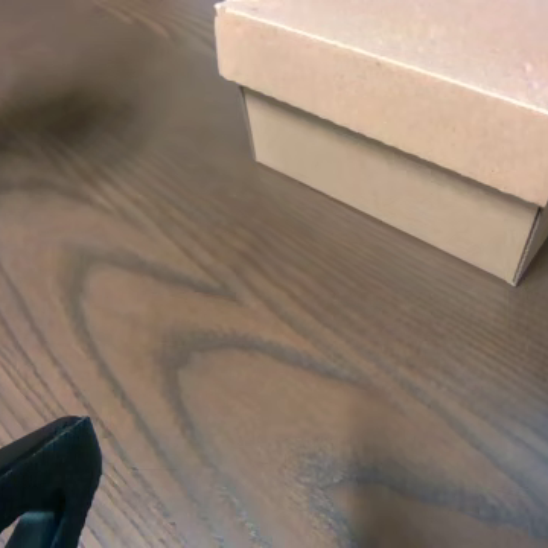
- In camera terms, does the TCP go up or down to point at the small brown cardboard box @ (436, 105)?
- Up.
- What's the remaining forward stroke to the small brown cardboard box, in cm?
- About 15.4 cm.
